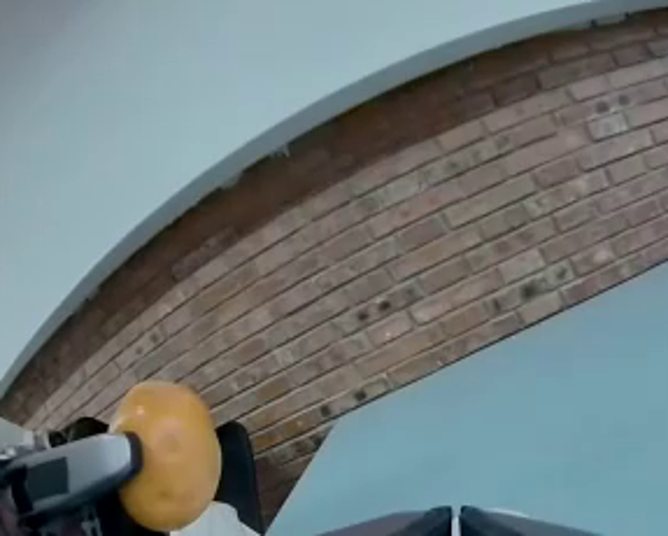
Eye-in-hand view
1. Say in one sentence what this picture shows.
It shows a tilted view of a brick wall section bordered by pale blue-grey surfaces, with a rounded yellow-orange object by a grey and black device at the lower left.
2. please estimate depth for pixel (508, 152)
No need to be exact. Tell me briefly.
The camera is 0.78 metres from pixel (508, 152).
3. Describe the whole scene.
A tilted view shows a curved band of brown and tan brickwork between pale blue-grey surfaces. At the lower left, a rounded yellow-orange object sits against a grey and black mechanical part. Two dark tips poke in at the bottom edge.
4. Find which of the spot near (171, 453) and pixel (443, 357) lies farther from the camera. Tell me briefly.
Pixel (443, 357) sits farther back.
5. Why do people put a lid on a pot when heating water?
A lid traps heat, so the water boils faster.
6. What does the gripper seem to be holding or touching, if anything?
a rounded yellow-orange object
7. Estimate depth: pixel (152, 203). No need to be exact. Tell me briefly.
Close to 0.91 metres.
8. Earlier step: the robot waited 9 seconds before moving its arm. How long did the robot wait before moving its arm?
9 seconds
